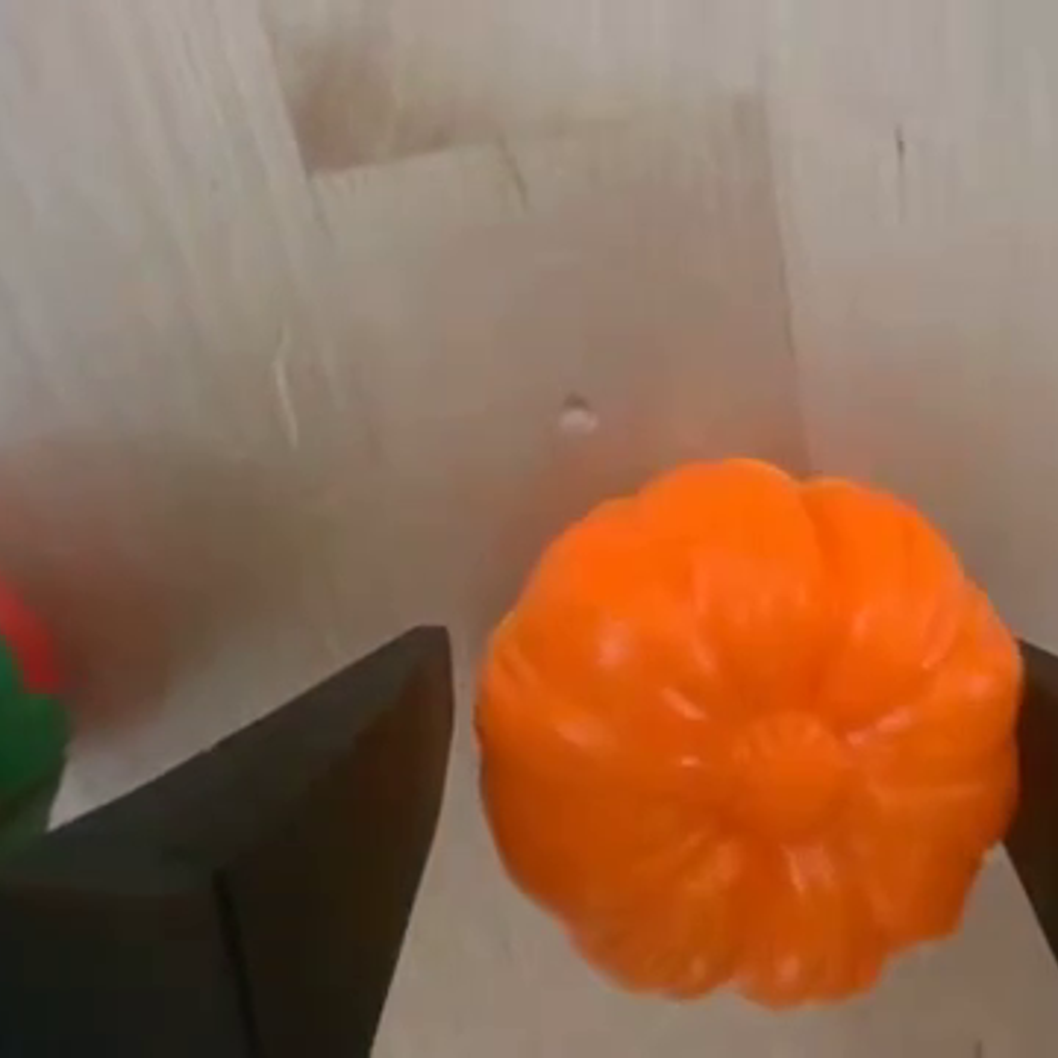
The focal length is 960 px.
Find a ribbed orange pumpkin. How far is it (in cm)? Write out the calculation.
Pixel: (745, 724)
Edge pixels: (476, 708), (1018, 753)
Apparent span = sqrt((1018 - 476)^2 + (753 - 708)^2) = 544 px
Actual span: about 5.1 cm
Distance = focal length * actual span / apparent span = 960 * 5.1 / 544 = 9.0 cm
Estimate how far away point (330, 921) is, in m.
0.072
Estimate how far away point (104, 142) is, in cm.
9.8
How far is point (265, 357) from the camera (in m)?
0.105
